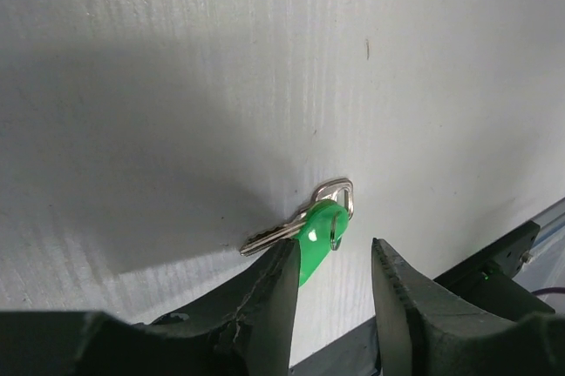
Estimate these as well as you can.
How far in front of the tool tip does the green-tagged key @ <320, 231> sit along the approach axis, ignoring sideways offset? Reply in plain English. That'd be 1.1 cm.
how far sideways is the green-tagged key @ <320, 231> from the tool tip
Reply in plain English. About 0.6 cm to the left, I think.
